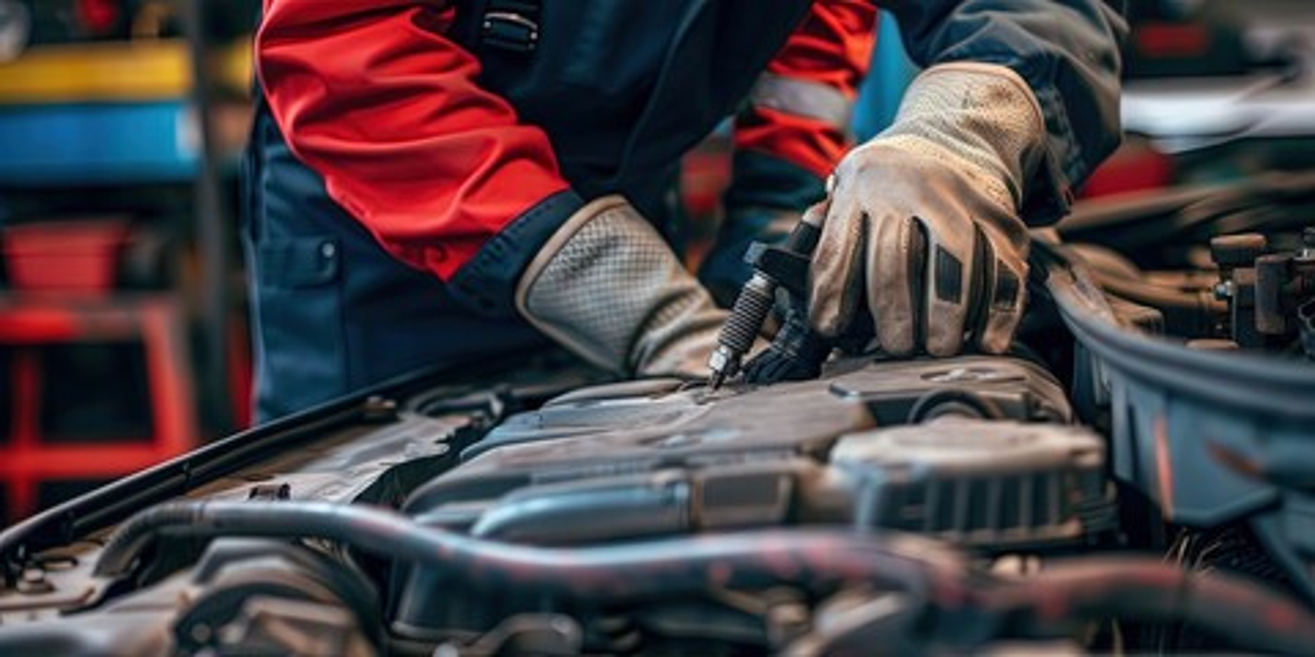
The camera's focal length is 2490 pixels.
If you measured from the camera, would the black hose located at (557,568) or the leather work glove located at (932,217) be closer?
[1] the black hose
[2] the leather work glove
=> [1] the black hose
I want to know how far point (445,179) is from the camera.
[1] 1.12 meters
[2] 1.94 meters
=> [2] 1.94 meters
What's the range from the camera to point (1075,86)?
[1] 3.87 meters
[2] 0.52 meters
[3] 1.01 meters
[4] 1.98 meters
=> [4] 1.98 meters
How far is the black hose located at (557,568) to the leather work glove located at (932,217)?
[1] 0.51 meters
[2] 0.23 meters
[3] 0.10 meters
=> [1] 0.51 meters
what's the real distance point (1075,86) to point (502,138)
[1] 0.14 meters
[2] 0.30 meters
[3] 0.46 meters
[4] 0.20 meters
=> [3] 0.46 meters
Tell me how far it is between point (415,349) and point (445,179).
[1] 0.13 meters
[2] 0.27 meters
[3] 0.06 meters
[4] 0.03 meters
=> [2] 0.27 meters
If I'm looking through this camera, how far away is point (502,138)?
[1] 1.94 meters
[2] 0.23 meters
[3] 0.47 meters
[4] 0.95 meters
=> [1] 1.94 meters
